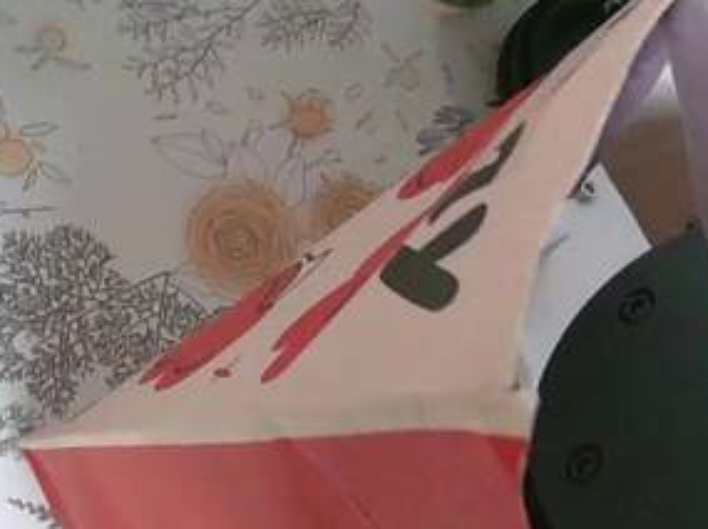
pixel (132,247) depth value: 33.4 cm.
pixel (669,276) depth value: 14.4 cm.
pixel (637,443) depth value: 13.1 cm.
pixel (40,440) depth value: 28.0 cm.
